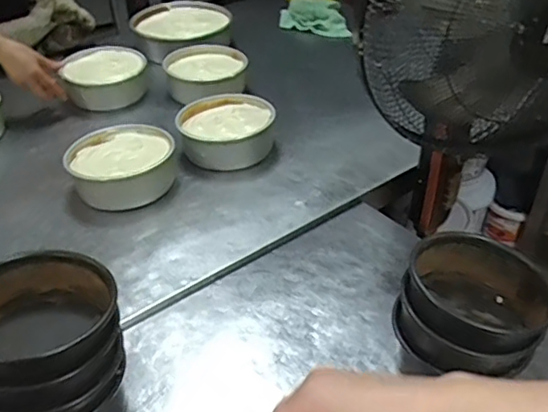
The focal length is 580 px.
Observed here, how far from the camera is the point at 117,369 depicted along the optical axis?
65.2 cm

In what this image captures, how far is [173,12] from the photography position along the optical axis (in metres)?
1.55

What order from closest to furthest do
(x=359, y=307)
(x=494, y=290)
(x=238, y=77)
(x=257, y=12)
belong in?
(x=494, y=290) < (x=359, y=307) < (x=238, y=77) < (x=257, y=12)

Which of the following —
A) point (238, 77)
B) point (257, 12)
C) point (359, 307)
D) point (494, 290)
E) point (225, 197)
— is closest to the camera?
point (494, 290)

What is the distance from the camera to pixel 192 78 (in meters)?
1.26

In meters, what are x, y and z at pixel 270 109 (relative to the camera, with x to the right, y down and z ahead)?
(-0.007, -0.187, 1.115)

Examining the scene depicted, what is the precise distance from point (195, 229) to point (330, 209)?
236 millimetres

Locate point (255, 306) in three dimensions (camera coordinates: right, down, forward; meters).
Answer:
(-0.027, 0.143, 0.820)

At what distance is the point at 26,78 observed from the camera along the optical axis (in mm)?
1177

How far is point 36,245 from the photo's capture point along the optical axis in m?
0.92

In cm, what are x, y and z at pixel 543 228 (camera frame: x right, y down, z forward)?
(85.7, 7.0, 183.9)

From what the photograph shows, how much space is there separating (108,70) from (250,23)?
1.403ft

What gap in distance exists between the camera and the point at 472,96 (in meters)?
0.78

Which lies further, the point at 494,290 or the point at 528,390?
the point at 494,290

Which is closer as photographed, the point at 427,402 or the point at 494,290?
the point at 427,402

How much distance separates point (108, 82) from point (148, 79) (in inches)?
4.05

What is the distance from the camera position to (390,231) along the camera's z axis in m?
0.97

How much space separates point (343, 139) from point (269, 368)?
0.54 meters

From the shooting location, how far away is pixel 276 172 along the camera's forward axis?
1066mm

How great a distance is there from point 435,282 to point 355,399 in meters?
0.42

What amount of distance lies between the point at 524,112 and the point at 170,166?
0.60m

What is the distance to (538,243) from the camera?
1929mm
